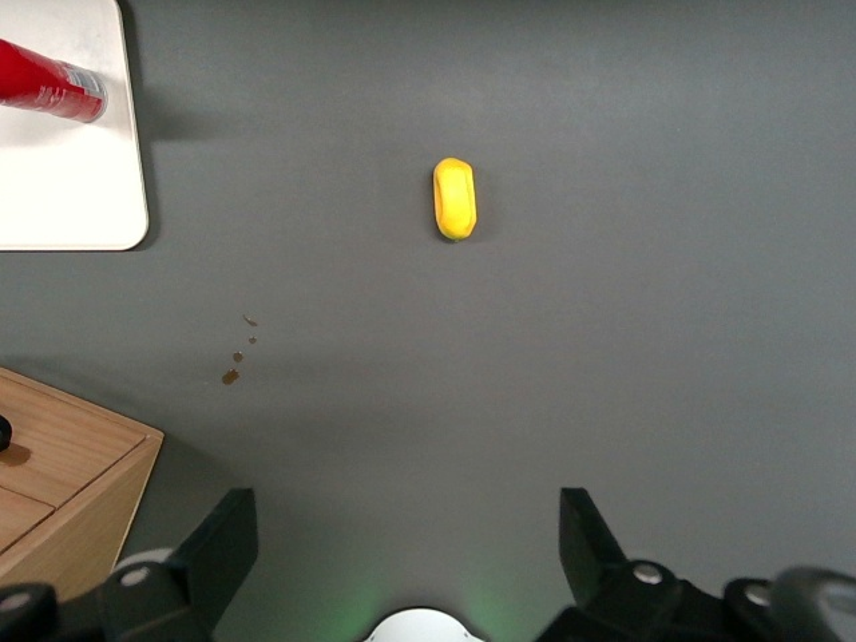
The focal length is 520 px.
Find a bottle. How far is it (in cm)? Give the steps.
Position in the image: (48, 78)
Endpoints: (45, 111), (55, 60)
Apparent span = sqrt((55 - 45)^2 + (111 - 60)^2) = 52 px
Physical span: about 4.9 cm
Depth = focal length * physical span / apparent span = 520 * 4.9 / 52 = 49.0 cm
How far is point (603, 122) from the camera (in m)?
0.552
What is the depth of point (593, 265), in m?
0.589
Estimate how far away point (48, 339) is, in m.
0.595
